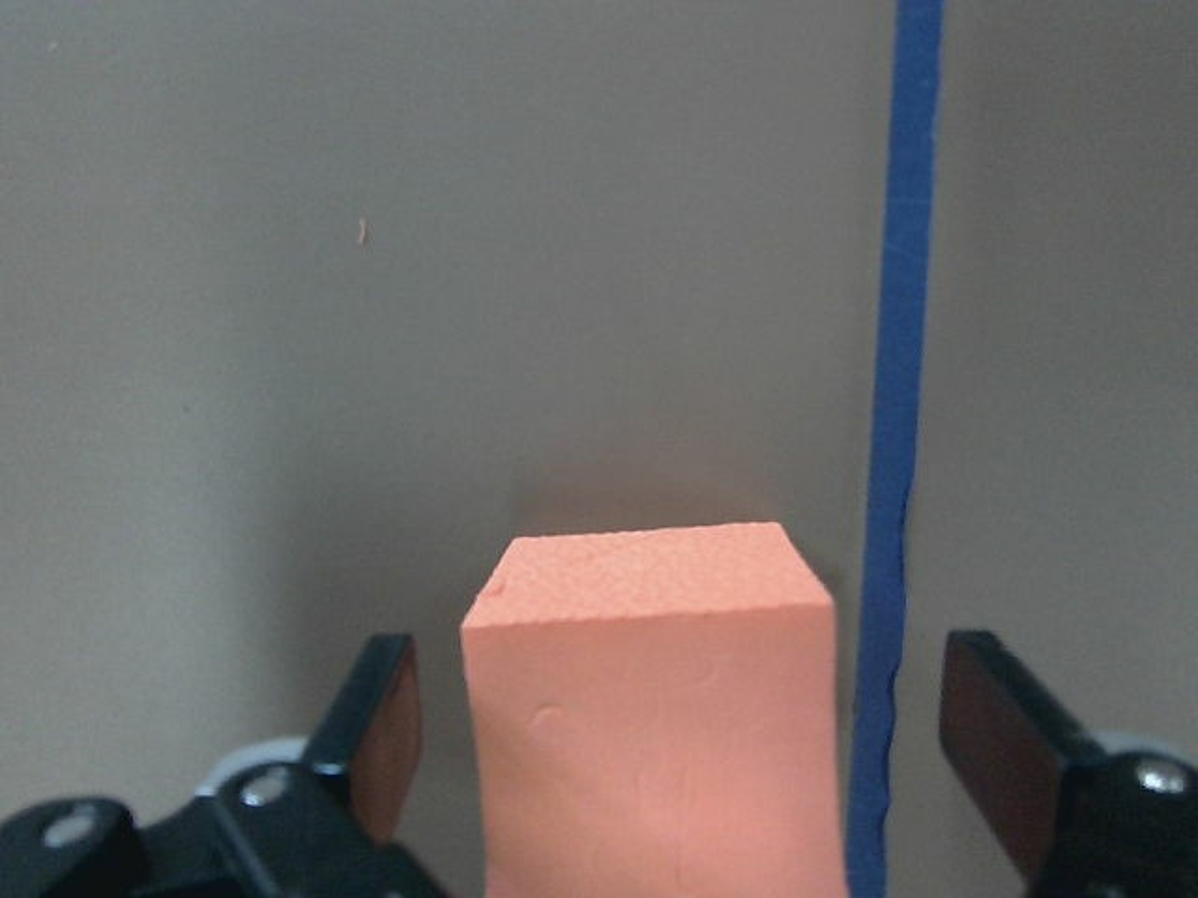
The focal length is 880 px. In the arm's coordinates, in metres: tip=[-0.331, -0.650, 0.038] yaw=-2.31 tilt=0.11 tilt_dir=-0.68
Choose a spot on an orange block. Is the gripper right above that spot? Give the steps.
Orange block: at (650, 672)
Spot straight below the gripper: (677, 658)
Gap right in the picture ≈ -0.005 m
Gap up in the picture ≈ 0.007 m
Picture right, in the arm's axes = (cos(yaw), sin(yaw)) = (cos(-2.31), sin(-2.31)) = (-0.674, -0.739)
Picture up, in the arm's axes = (-sin(yaw), cos(yaw)) = (0.739, -0.674)
Move = gap right · picture right + gap up · picture up = -0.005 · (-0.674, -0.739) + 0.007 · (0.739, -0.674) = (0.009, -0.001) m
New position = tip + move = (-0.331, -0.650) + (0.009, -0.001) = (-0.322, -0.651) m
Distance to move = √(0.009² + (-0.001)²) = 0.009 m
Lined up (within 0.02 m)? 0.009 < 0.02, so yes
